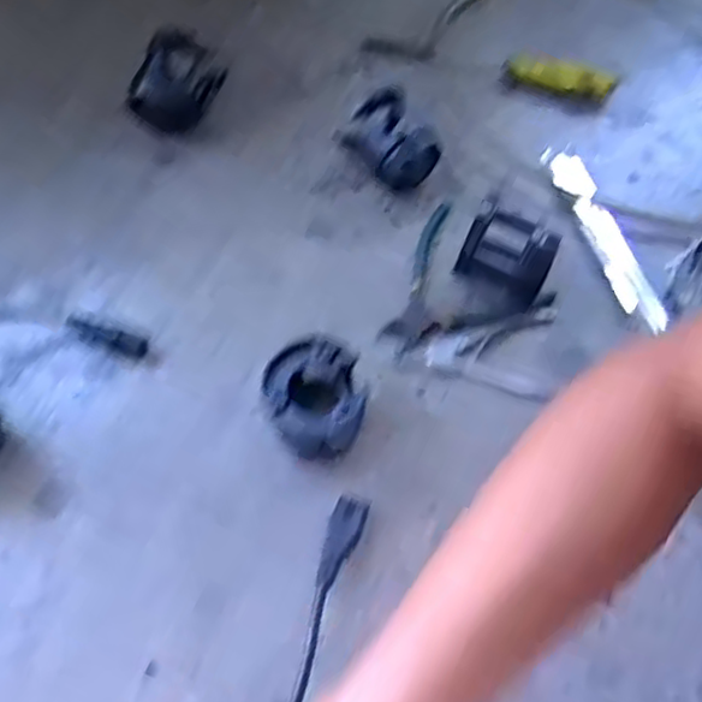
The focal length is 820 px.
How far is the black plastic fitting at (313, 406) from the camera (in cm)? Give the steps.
Edge pixels: (313, 335), (313, 461)
True size ≈ 9.1 cm
Size in pixels = 461 − 335 = 126 px
Depth = focal length × true size ÷ size in pixels = 820 × 9.1 ÷ 126 = 59.2 cm
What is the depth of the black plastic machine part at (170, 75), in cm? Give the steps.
Edge pixels: (196, 37), (143, 124)
True size ≈ 9.5 cm
Size in pixels = √((196 − 143)² + (124 − 37)²) = 102 px
Depth = focal length × true size ÷ size in pixels = 820 × 9.5 ÷ 102 = 76.4 cm
